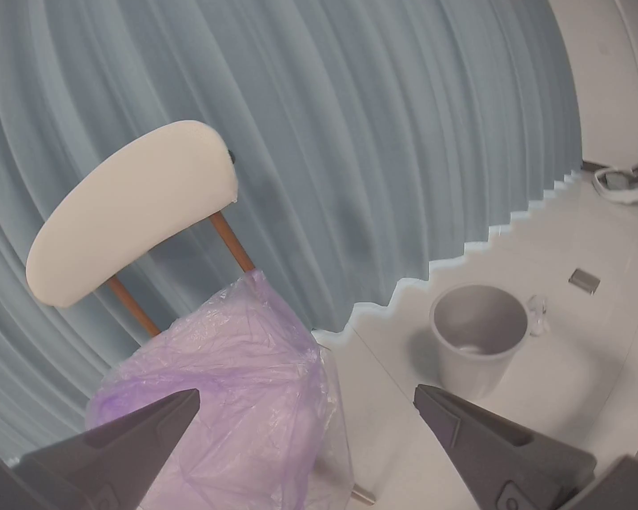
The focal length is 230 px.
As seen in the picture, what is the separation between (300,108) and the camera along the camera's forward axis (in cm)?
56.4

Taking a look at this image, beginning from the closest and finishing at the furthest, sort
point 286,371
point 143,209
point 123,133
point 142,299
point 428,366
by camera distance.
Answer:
point 286,371
point 143,209
point 123,133
point 142,299
point 428,366

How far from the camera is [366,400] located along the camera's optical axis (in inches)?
23.00

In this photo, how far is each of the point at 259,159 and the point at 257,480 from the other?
0.582m

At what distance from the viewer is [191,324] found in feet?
1.108

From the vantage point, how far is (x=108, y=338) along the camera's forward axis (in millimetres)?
495

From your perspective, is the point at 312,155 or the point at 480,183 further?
the point at 480,183

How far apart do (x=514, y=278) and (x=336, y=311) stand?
0.735m

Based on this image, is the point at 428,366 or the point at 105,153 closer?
the point at 105,153

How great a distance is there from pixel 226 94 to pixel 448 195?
2.598ft

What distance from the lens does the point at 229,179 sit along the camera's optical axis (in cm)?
31.6

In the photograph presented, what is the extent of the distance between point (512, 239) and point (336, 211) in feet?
3.092

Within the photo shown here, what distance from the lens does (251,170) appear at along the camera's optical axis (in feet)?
1.808

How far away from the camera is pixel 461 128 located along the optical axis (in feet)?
2.431

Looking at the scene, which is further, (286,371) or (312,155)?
(312,155)

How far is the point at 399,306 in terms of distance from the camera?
872mm

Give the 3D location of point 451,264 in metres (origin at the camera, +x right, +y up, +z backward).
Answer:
(0.603, -0.032, -0.971)

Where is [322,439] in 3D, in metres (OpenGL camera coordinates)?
(0.005, -0.165, -0.169)

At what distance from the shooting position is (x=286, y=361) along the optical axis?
0.241 m

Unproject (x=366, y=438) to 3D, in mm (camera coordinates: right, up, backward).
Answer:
(131, -472, -485)

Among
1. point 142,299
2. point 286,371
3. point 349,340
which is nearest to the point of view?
point 286,371

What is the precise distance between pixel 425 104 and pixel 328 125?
1.259 ft

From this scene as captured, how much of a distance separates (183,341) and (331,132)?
57.9 cm
